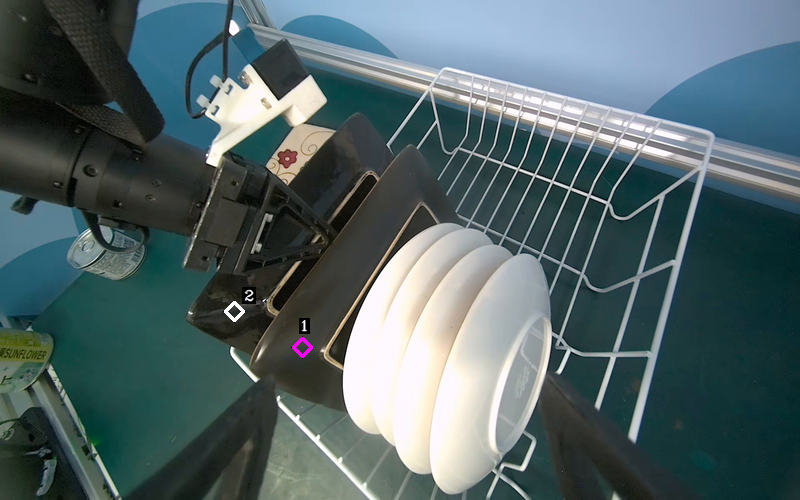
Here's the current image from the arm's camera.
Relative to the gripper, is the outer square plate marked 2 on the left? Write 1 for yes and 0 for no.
1
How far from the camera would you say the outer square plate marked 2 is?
About 21.4 cm.
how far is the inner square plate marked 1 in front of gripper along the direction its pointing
About 7.7 cm.
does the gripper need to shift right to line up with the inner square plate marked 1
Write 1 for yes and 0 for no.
0
